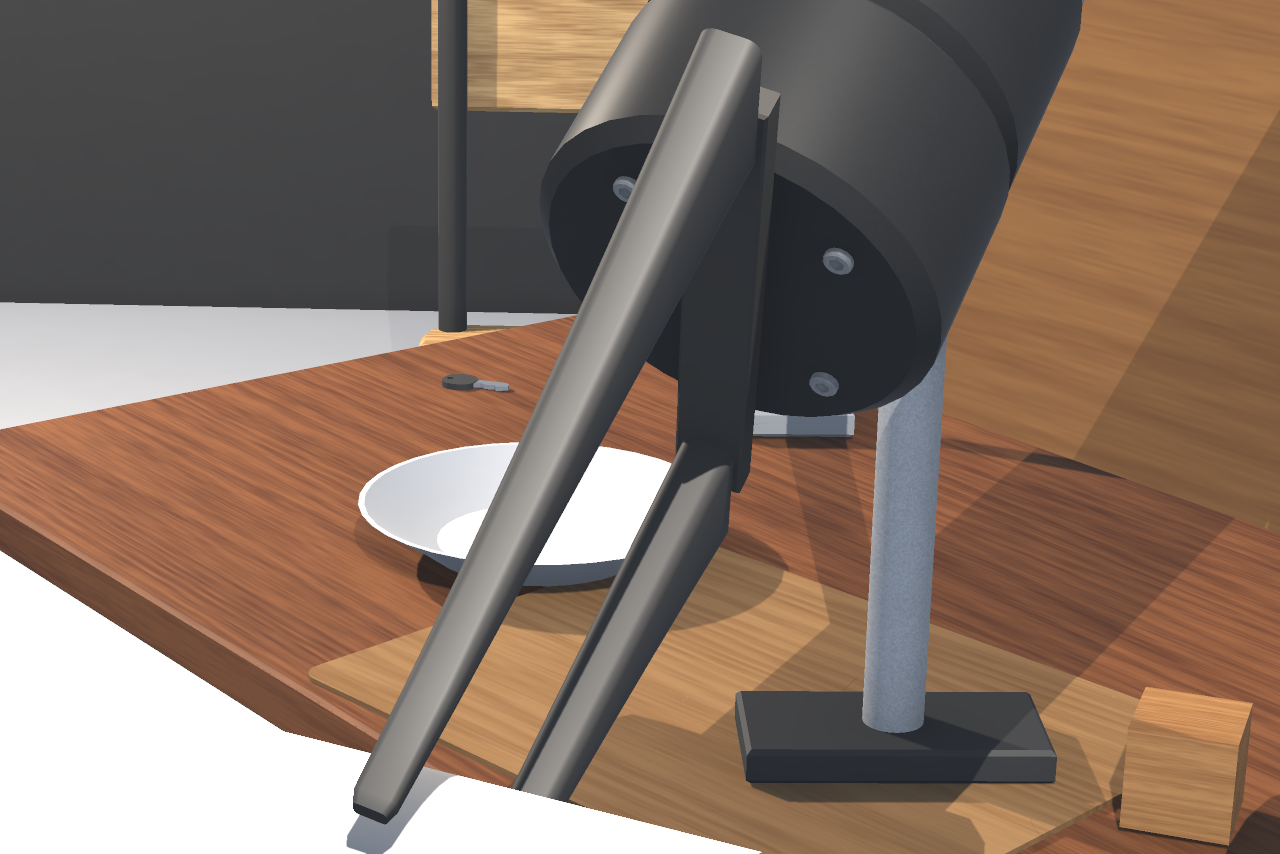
Input: Before I do anything, I need to know how wide the cube at (1186, 765) is. Answer in meters.
Output: 0.05
Input: Which has more distance from the camera: the key at (471, 383) or the cube at (1186, 765)?
Output: key
